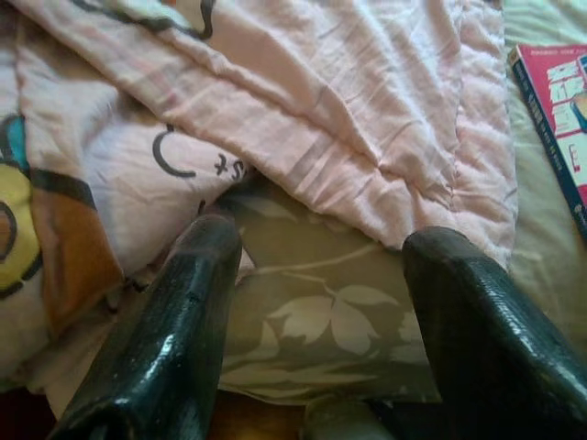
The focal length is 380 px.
Distance (the surface at x=50, y=82, the surface at x=229, y=373) ... 25.6cm.
distance camera to the surface at x=50, y=82 ... 21.9cm.
shallower of the surface at x=158, y=102 and the surface at x=356, y=84 ... The surface at x=158, y=102.
the surface at x=238, y=210 depth (from camera) ... 26.6cm.
range the surface at x=238, y=210 to the surface at x=357, y=148 ... 9.6cm.
nearest pick (the surface at x=357, y=148, the surface at x=76, y=233) ... The surface at x=76, y=233.
the surface at x=229, y=373 distance from viewpoint ... 32.2cm.
